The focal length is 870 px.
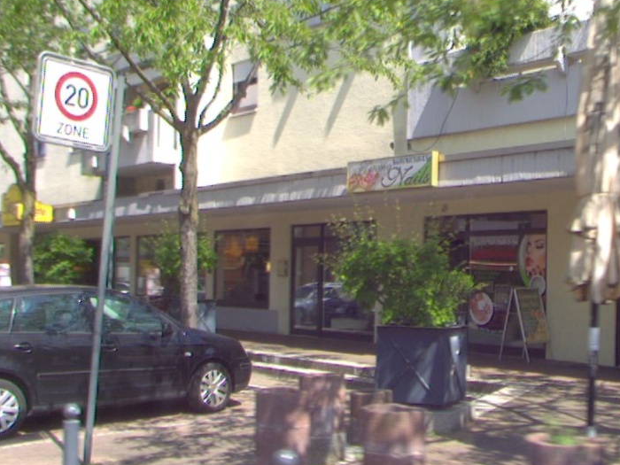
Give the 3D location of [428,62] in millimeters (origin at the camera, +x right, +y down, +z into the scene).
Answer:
(850, -1164, 6210)

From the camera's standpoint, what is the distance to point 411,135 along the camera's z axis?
16.7 m

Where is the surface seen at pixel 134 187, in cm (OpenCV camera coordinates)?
(-501, -124, 2585)

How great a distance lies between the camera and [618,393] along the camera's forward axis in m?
9.90

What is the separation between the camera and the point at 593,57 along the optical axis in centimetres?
604

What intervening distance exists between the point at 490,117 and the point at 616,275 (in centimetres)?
957

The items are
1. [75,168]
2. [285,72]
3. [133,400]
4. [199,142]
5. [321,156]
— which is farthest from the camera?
[75,168]

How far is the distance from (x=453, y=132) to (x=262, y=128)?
20.5 ft

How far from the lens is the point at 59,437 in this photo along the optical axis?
8.87 meters

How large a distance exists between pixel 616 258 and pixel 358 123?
12465mm

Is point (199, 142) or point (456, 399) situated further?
point (199, 142)

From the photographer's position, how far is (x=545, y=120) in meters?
14.2

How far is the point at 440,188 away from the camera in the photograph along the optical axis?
43.6ft

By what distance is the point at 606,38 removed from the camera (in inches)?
141

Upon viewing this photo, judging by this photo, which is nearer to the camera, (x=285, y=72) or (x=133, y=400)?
(x=285, y=72)

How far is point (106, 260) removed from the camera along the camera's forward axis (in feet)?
102

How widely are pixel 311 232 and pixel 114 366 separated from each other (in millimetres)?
11564

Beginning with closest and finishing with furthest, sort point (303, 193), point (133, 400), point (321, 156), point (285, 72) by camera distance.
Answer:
point (285, 72)
point (133, 400)
point (303, 193)
point (321, 156)

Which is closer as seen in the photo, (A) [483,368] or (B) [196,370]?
(B) [196,370]

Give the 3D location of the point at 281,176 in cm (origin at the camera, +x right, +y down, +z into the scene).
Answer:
(-50, -100, 1653)

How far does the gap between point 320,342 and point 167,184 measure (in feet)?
24.1

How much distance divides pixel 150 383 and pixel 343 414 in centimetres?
406

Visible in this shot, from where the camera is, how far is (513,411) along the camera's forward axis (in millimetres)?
8385
